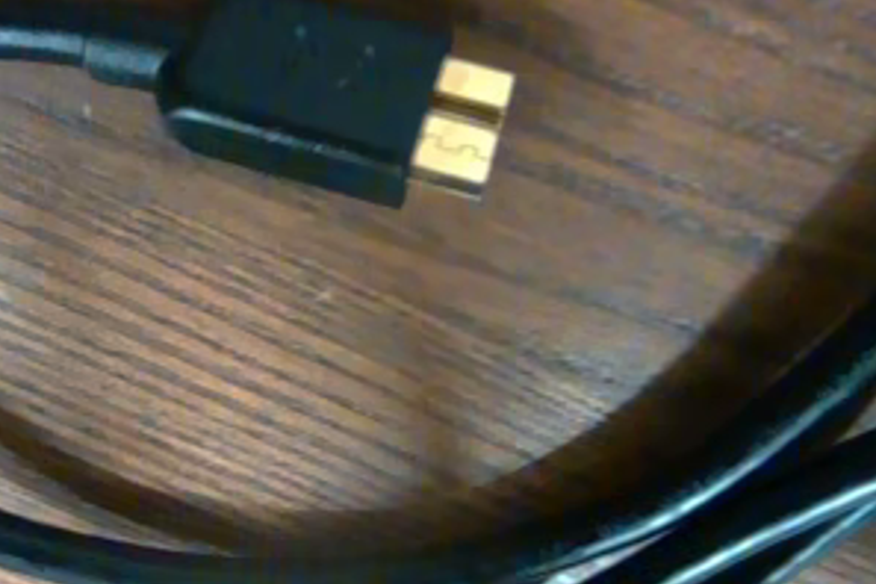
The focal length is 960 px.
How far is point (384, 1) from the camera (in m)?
0.085
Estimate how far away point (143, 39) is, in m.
0.084
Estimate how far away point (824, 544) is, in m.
0.096
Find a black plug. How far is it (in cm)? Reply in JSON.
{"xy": [334, 92], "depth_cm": 7.8}
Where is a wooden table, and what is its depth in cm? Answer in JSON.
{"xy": [712, 187], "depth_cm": 8.9}
